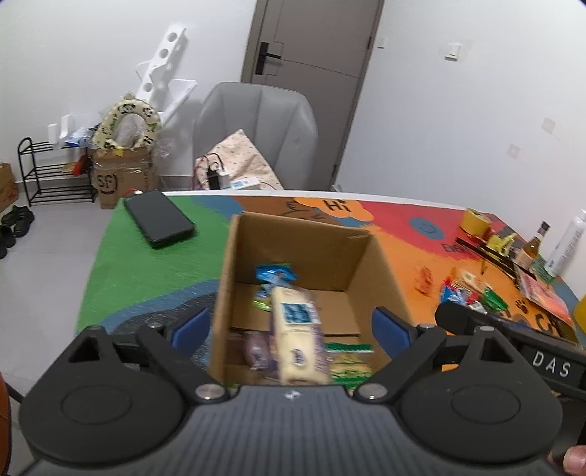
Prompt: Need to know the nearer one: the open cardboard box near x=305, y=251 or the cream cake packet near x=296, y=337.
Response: The cream cake packet is the nearer one.

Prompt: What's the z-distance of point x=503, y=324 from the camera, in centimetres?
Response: Approximately 11.7 cm.

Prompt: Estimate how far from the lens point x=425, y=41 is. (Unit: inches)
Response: The depth is 45.8 in.

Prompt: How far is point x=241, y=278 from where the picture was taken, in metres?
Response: The depth is 0.328 m.

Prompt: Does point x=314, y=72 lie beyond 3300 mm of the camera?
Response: No.

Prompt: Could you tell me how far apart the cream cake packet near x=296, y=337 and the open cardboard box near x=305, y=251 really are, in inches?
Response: About 4.4 in, straight-line.

